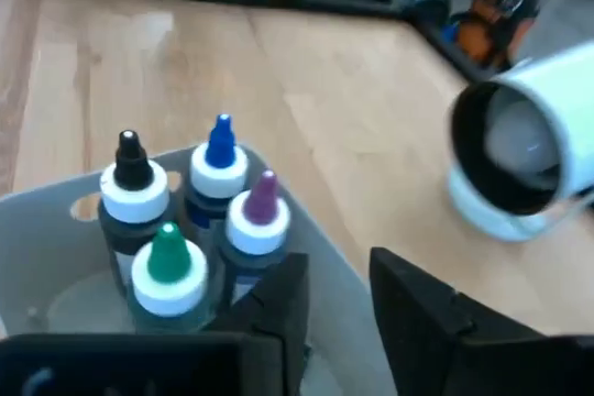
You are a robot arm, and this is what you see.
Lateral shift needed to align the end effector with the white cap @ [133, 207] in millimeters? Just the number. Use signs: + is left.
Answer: 84
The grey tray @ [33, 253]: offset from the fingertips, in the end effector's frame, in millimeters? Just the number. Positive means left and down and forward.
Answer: 146, 31, 59
